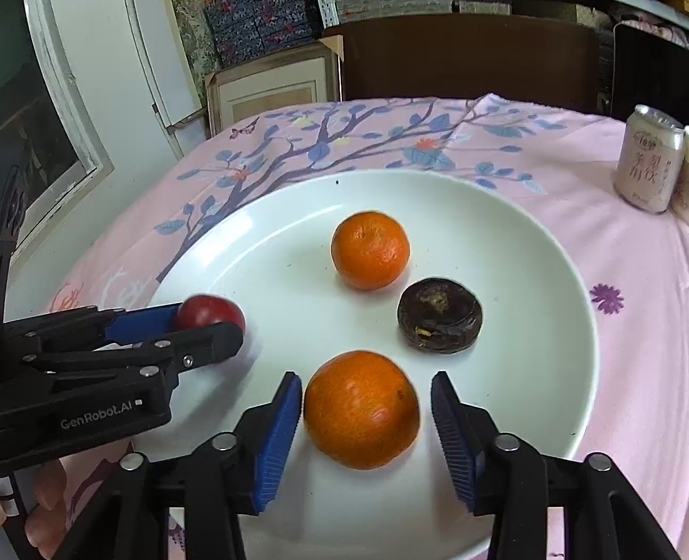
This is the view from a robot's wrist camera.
camera-to-spot at pixel (215, 416) minus camera-to-spot at pixel (585, 335)?
Answer: 4.3 centimeters
How much further from the camera does the spot at pixel (571, 233) appear to be than the spot at pixel (401, 433)?
Answer: 9.9 centimeters
Verify: the spot at pixel (149, 169) has smaller depth from the camera than the spot at pixel (385, 50). (yes/no)
Answer: No
Depth reading at the spot at pixel (597, 76)?
Answer: 59.4 centimeters
